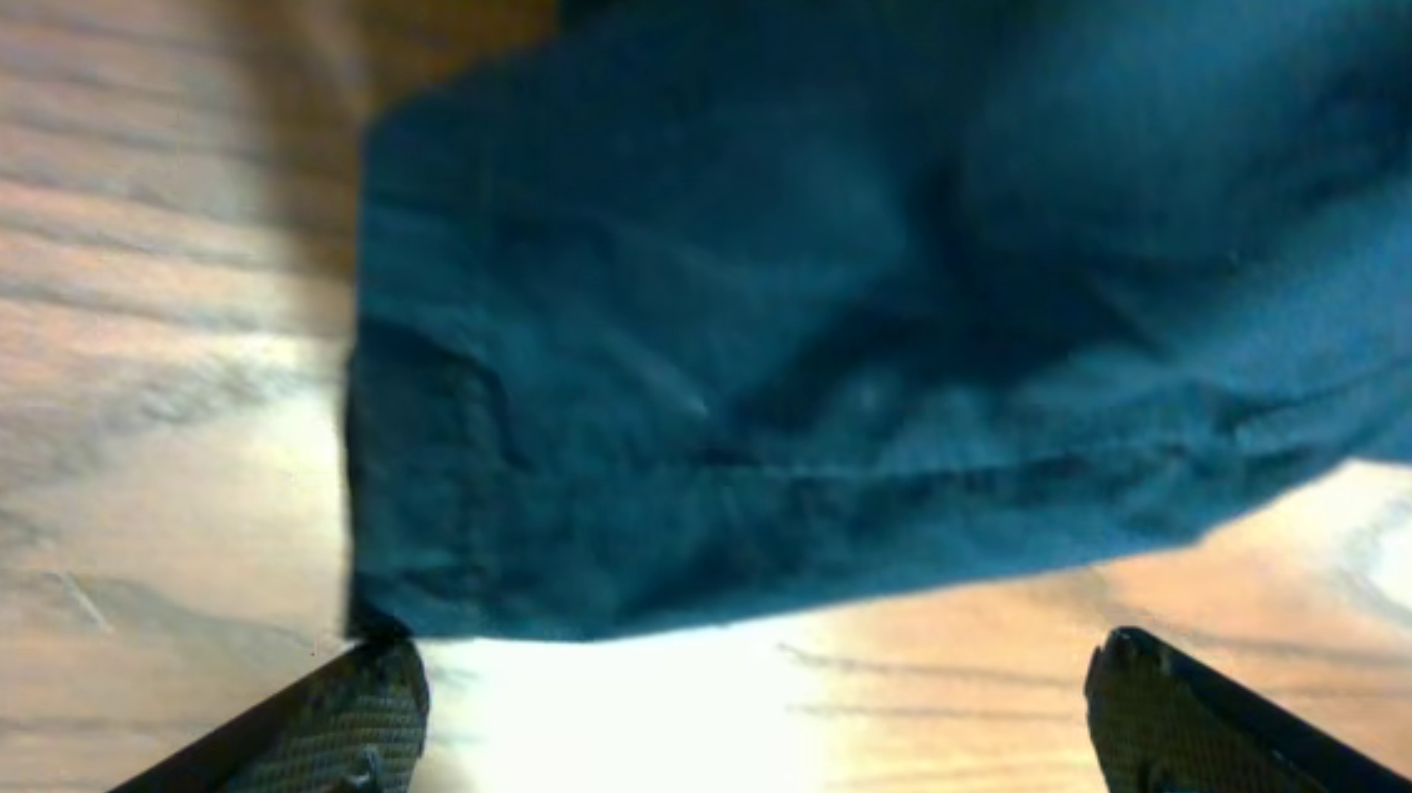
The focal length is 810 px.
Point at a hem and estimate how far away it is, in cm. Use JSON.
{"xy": [702, 512], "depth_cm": 15.4}
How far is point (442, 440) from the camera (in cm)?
13.6
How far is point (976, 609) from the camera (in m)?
0.186
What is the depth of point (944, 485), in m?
0.164
